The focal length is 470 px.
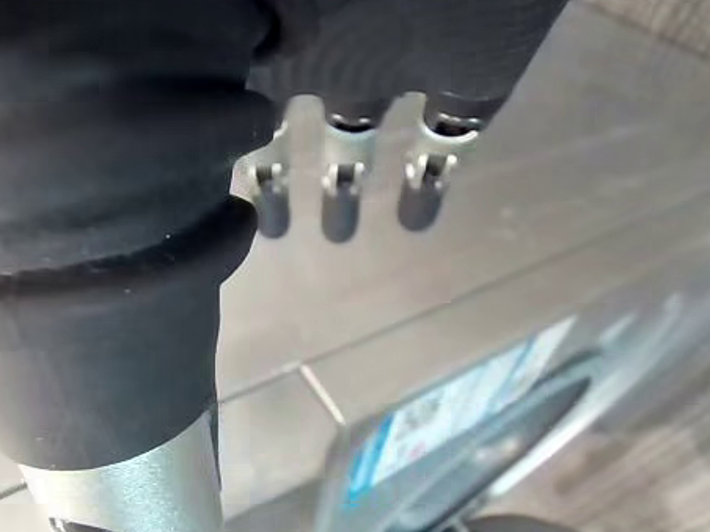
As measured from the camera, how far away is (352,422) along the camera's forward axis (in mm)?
188

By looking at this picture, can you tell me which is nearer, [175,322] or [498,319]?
[175,322]

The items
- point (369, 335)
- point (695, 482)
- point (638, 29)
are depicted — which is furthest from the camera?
point (695, 482)

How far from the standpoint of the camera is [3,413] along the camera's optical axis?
0.058 metres

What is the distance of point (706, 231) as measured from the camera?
1.089 ft

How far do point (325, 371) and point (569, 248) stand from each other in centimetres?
17.2

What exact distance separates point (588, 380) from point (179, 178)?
0.456 meters

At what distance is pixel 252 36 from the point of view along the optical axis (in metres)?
0.057

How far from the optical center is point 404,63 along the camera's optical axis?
0.310ft

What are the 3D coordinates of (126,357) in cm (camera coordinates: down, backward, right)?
(1.1, -5.8, -2.9)

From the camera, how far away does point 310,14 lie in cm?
6.3

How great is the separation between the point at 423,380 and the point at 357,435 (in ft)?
0.124

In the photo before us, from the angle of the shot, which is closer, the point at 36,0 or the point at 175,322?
the point at 36,0

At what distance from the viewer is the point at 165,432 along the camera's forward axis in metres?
0.066

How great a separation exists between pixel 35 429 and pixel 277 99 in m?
0.070

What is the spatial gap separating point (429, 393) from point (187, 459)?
15.6cm

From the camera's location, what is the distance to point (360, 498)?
256 mm

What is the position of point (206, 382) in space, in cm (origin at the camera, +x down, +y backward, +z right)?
(1.8, -7.0, -2.3)

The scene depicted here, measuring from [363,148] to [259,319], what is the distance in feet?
0.304

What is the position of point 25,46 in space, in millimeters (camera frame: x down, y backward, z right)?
(-18, -39, -27)

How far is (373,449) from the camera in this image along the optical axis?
218 millimetres

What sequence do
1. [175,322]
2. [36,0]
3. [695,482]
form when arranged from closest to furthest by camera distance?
1. [36,0]
2. [175,322]
3. [695,482]
